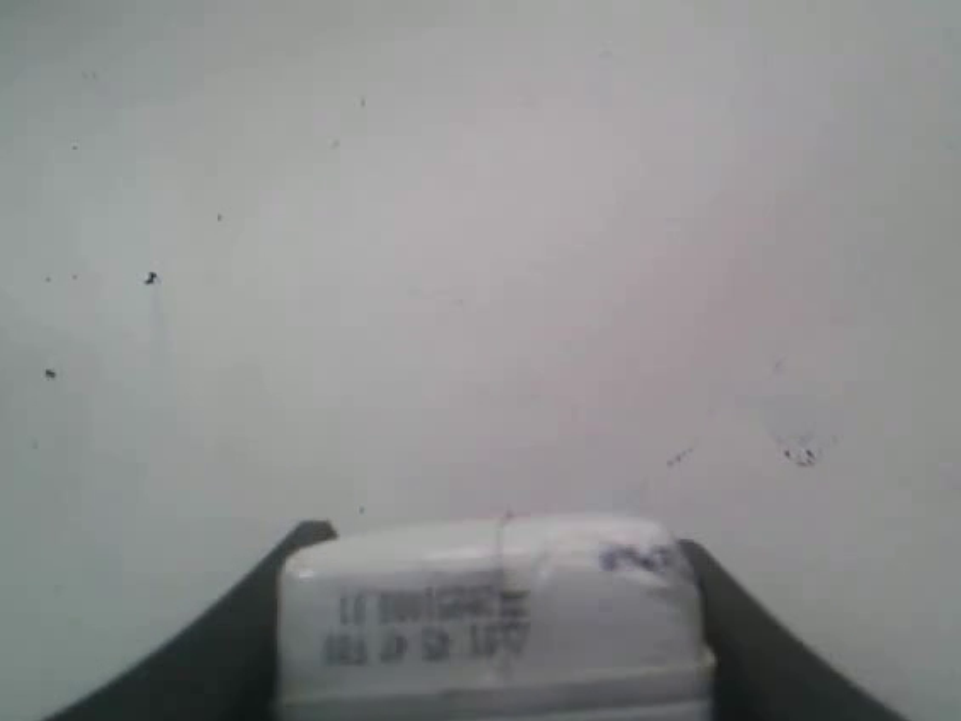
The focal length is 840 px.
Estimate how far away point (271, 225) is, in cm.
21.6
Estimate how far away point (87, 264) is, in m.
0.224
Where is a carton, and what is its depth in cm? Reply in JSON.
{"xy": [495, 653], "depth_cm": 8.4}
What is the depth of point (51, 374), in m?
0.220
